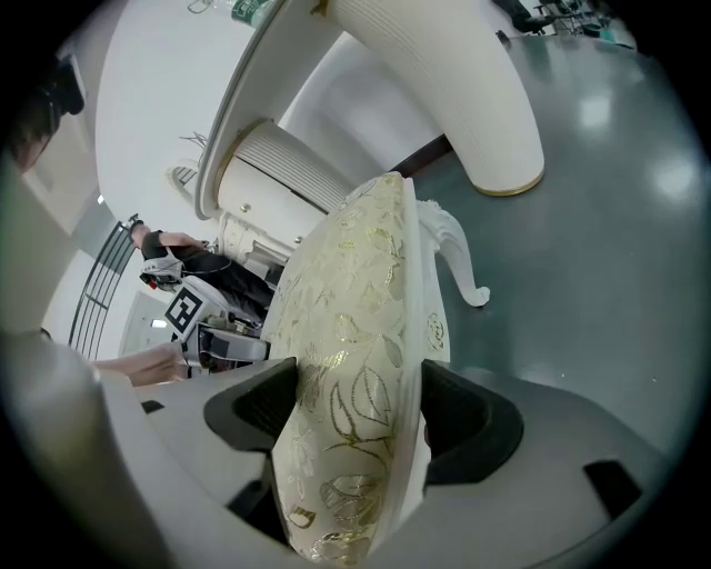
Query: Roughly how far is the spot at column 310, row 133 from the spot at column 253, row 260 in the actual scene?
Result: about 55.8 inches
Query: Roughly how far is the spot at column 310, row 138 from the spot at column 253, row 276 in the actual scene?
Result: about 41.2 inches
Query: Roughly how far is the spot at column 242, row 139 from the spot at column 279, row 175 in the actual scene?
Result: about 6.7 inches
